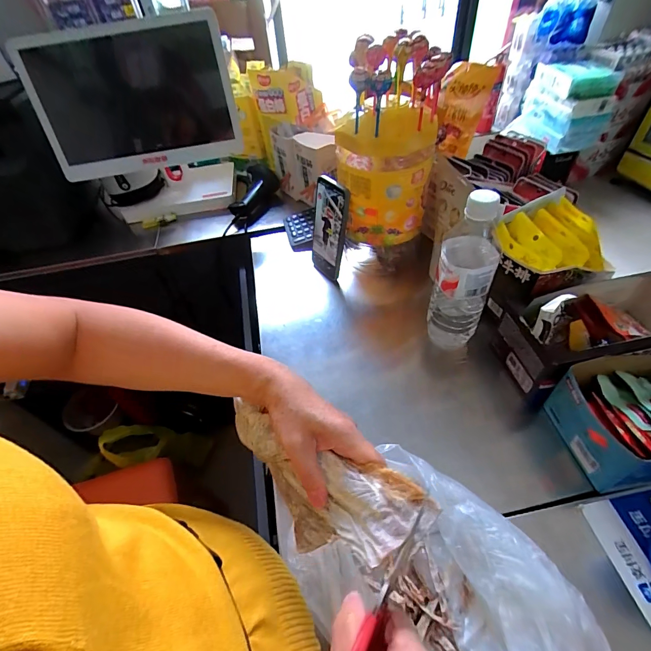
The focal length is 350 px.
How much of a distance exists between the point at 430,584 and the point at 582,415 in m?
0.23

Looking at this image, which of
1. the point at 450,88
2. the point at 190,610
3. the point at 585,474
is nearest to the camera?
the point at 190,610

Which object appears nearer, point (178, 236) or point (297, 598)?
point (297, 598)

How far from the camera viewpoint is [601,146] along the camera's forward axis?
1.86m

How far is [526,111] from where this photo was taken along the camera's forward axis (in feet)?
5.95

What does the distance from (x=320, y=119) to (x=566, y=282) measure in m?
0.61

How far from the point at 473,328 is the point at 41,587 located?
1.566ft

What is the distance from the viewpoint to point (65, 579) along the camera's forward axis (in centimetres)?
12.6

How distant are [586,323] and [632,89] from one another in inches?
83.90

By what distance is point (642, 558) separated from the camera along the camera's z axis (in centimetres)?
33.8

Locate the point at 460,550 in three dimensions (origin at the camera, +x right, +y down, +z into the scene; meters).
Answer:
(0.121, 0.200, 0.315)

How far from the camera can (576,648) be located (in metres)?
0.28

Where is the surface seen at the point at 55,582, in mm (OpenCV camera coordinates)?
(-93, 89, 122)

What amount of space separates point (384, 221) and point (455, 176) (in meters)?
0.12

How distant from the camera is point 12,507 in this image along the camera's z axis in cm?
12.7

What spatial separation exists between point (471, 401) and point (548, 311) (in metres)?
0.27

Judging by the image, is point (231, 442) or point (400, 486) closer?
point (400, 486)

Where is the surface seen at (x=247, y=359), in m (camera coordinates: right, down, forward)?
(-0.072, 0.031, 0.326)

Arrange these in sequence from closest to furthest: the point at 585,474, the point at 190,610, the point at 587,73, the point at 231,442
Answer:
the point at 190,610
the point at 585,474
the point at 231,442
the point at 587,73

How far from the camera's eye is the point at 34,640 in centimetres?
10.8

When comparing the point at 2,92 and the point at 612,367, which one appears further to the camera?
the point at 2,92

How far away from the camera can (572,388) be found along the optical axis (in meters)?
0.38

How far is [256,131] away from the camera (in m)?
0.81
